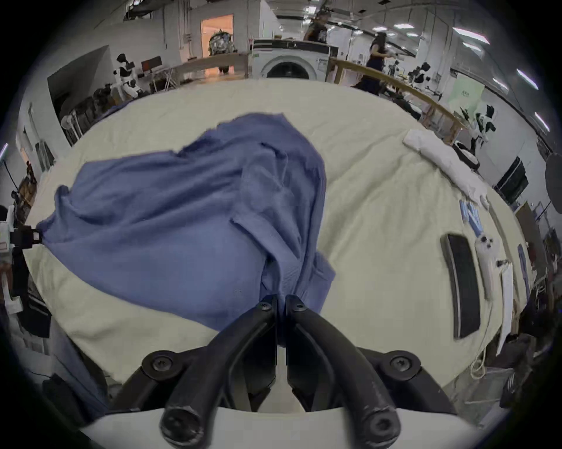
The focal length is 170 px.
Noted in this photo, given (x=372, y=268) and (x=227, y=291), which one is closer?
(x=227, y=291)

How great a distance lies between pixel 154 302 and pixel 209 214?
0.103 metres

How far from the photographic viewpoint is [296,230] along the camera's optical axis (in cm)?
15.1

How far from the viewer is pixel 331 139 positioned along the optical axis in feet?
0.921

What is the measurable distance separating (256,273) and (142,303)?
0.117m

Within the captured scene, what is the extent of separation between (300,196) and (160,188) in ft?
0.605

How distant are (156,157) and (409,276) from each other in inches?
15.33

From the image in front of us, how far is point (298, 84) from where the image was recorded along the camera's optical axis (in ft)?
1.806

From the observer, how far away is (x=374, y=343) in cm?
11.4

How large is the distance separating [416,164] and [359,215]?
252 mm

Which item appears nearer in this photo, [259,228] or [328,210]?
[259,228]

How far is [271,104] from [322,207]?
36.9cm

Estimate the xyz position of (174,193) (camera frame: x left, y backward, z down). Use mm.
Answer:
(124, -167, -36)

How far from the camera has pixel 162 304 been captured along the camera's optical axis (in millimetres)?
113

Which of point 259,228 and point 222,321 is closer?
point 222,321

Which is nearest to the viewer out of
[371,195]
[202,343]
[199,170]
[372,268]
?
[202,343]

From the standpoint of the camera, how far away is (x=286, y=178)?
18.6 cm

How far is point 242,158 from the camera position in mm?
194

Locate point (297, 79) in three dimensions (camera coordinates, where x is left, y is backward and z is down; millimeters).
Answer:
(-83, -620, -722)

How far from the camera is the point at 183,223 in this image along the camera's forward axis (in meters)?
0.149

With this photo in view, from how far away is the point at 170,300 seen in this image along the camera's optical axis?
0.115m

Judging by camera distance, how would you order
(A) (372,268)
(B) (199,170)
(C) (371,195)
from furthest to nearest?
1. (C) (371,195)
2. (B) (199,170)
3. (A) (372,268)

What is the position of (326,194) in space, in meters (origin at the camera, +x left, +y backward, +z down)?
(-0.058, -0.203, -0.038)
